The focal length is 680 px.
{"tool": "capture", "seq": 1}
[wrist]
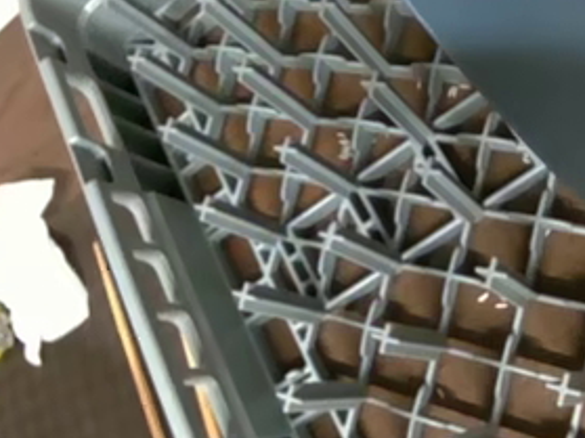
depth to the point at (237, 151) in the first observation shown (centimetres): 44.3
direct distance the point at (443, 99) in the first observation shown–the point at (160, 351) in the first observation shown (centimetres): 20.6
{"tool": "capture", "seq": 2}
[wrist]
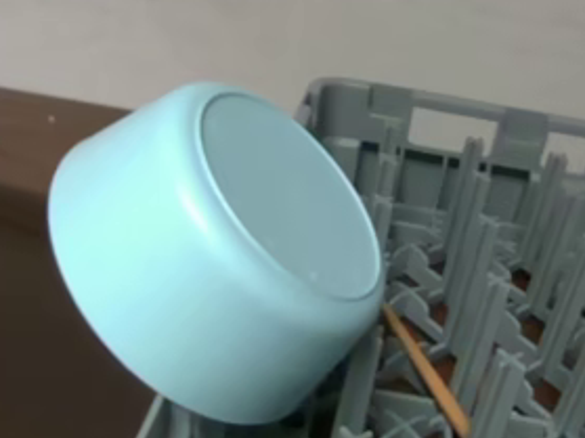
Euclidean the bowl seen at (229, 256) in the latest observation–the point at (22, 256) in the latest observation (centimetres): 27.2
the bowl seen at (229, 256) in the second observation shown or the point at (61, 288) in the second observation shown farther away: point at (61, 288) in the second observation shown
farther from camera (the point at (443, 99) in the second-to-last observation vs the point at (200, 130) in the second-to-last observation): point at (200, 130) in the second-to-last observation
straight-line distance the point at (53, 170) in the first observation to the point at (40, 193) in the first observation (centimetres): 3.7
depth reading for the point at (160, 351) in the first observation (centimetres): 33.7
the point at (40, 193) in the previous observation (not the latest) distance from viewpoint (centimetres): 50.9
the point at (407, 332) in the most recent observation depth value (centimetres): 34.9
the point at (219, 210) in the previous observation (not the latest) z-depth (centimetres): 43.2
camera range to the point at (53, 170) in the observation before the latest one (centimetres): 54.1
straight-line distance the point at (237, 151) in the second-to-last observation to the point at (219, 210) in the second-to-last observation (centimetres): 4.1
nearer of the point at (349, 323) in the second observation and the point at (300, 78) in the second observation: point at (349, 323) in the second observation
